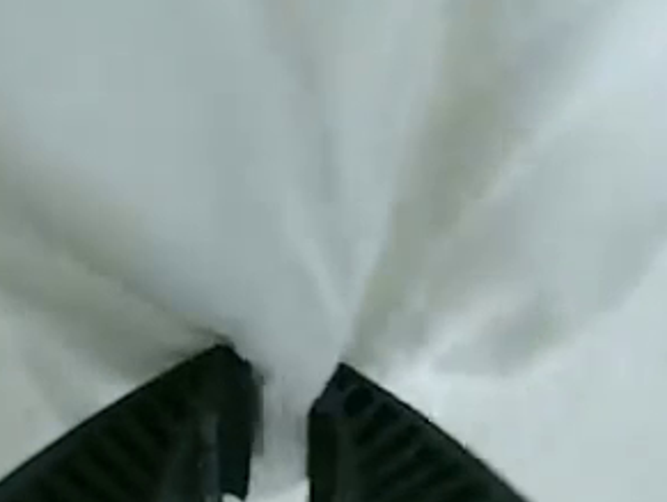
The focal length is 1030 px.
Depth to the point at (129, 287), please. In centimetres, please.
13.7 cm
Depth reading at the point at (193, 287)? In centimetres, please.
13.5 cm
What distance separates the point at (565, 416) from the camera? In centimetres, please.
15.0 cm
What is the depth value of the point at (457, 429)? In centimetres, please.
15.1 cm
